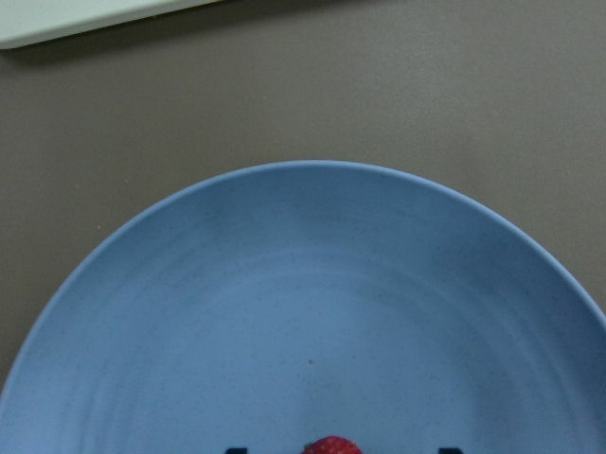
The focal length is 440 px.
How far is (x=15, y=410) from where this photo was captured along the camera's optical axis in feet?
0.500

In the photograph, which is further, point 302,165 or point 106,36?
point 106,36

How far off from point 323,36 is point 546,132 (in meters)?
0.110

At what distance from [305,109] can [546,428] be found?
0.519 ft

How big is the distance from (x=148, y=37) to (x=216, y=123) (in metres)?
0.060

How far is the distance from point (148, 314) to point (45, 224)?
0.071 metres

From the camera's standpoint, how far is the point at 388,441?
16.3 centimetres

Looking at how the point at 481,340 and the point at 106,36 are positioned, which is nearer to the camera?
the point at 481,340

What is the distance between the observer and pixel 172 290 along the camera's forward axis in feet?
0.572

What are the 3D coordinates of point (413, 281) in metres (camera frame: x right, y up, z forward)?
(0.043, -0.022, 0.172)

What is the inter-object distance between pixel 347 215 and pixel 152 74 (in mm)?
120

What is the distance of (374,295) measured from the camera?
17.4 centimetres

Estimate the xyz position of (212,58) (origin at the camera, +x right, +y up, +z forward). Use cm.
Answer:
(-4.4, 8.1, 21.1)

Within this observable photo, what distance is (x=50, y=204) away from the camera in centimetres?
20.0

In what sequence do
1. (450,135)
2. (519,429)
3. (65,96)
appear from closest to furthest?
(519,429) → (450,135) → (65,96)

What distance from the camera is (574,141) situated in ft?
0.612

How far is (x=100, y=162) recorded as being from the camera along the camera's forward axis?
20.3 cm

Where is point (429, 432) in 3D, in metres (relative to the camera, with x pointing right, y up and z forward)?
(0.046, -0.077, 0.162)

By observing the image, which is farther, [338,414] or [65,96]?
[65,96]

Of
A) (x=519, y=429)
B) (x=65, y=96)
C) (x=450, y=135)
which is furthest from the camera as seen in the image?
(x=65, y=96)

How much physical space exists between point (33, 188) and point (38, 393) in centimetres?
9.6

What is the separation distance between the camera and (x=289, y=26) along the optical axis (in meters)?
0.211

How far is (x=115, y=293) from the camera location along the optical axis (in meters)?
0.166
